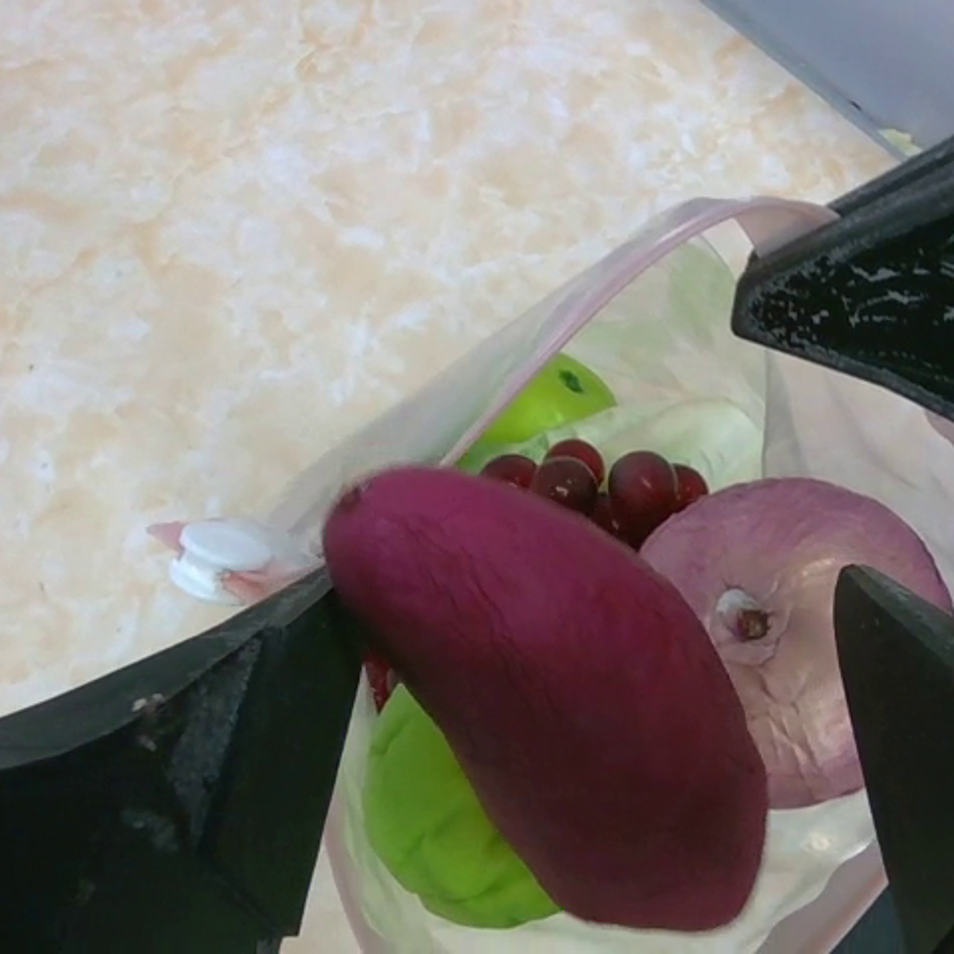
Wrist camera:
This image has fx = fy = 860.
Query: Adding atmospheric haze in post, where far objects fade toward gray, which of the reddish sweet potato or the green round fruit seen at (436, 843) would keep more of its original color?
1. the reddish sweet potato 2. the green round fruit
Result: 1.
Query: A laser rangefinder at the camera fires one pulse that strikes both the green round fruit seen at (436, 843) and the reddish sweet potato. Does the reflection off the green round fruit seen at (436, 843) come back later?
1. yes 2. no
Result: 1.
